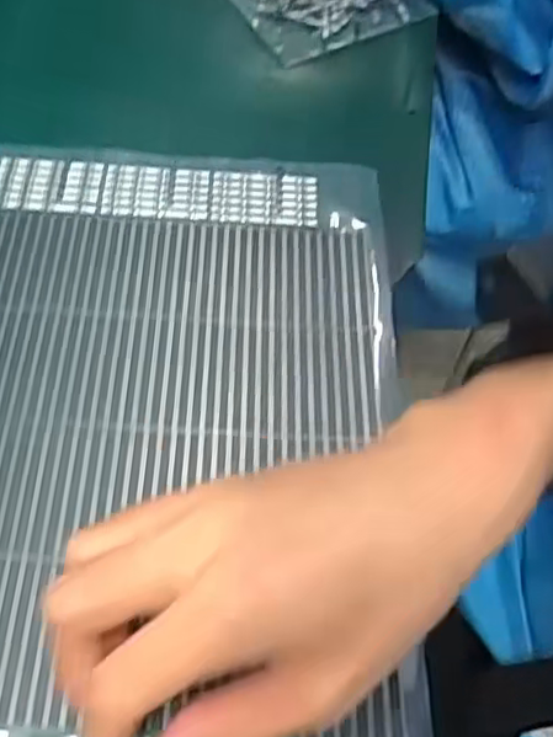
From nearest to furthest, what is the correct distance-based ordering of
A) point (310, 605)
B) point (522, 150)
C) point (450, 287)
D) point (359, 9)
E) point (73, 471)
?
point (310, 605), point (73, 471), point (359, 9), point (522, 150), point (450, 287)

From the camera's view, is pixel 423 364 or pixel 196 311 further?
pixel 423 364

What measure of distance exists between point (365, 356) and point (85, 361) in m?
0.142

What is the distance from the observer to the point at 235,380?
395 mm

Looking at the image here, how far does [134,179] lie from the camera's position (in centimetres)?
44.7

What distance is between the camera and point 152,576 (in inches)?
10.17

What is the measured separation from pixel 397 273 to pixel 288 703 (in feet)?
0.788

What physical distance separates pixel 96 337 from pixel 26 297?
0.044 meters

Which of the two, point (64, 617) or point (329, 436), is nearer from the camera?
point (64, 617)

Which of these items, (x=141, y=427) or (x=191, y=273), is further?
(x=191, y=273)

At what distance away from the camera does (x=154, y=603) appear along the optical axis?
25.6cm

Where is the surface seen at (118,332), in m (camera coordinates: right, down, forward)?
(-0.081, -0.018, 0.400)

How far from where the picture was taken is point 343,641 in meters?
0.255

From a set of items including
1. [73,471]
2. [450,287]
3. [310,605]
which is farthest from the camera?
[450,287]

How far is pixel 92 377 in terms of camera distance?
387 mm

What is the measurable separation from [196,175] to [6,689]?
281 millimetres

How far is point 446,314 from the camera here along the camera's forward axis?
88.6 cm

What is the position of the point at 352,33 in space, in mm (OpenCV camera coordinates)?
(54, -234, 532)

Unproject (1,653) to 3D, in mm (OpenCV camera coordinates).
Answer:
(-110, 113, 323)

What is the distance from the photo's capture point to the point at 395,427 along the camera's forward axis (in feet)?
0.995

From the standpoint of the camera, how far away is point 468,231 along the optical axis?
0.752 m

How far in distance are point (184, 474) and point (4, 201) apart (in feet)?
0.630

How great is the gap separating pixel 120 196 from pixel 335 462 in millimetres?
227
